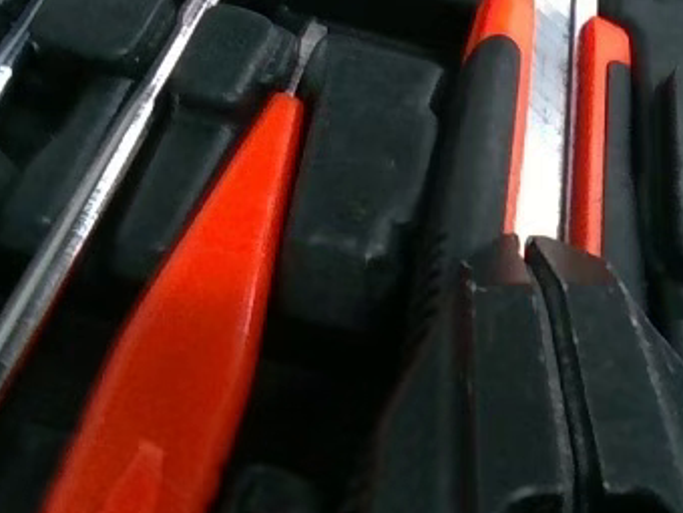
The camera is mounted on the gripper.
How do the all-orange screwdriver at <181, 443> and the spot at pixel <539, 109> compare, which is closer to the camera?
a. the all-orange screwdriver at <181, 443> b. the spot at pixel <539, 109>
-> a
How far into the scene is the spot at pixel <109, 351>, counting from the camera?
a. 37.5cm b. 20.2cm c. 69.8cm d. 10.8cm
-> d
If I drew a straight line from the all-orange screwdriver at <181, 443> to the spot at pixel <232, 95>, how long would it be?
a. 8.5cm b. 5.3cm
-> b
So how far away from us is the spot at pixel <125, 55> in this picture?
a. 12.3cm b. 5.8cm
-> a
How far from the camera would you say the spot at pixel <278, 487> is?
a. 9.1cm b. 6.0cm c. 13.7cm
-> a
Please tell me the depth of the spot at pixel <195, 258> as seen from the camera.
a. 21.3cm b. 10.6cm c. 42.8cm d. 5.3cm
-> b
Tell me how far into the scene the spot at pixel <234, 3> sits, measured from the camera.
a. 14.4cm b. 8.6cm
-> a
How far is the spot at pixel <539, 109> to the spot at pixel <278, 487>?
a. 6.8cm b. 3.9cm c. 2.2cm d. 1.2cm
-> a
